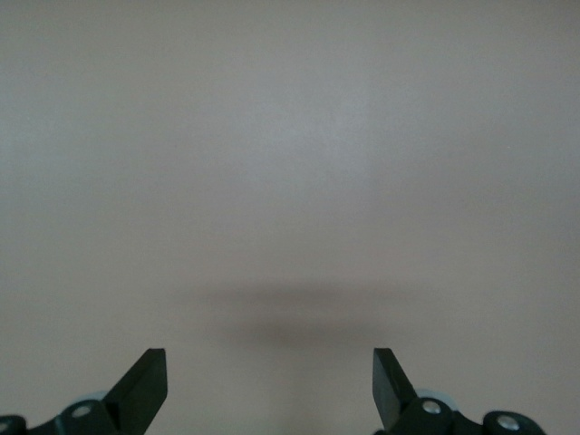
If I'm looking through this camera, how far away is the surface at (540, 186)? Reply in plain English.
Estimated at 0.548 m.
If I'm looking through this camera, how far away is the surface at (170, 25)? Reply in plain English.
Estimated at 0.567 m.
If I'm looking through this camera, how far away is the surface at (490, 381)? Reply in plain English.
Estimated at 0.576 m.
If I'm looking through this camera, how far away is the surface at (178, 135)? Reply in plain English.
Estimated at 0.580 m.
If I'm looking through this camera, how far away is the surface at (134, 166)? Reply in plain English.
Estimated at 0.589 m.
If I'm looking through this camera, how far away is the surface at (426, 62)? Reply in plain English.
Estimated at 0.546 m.
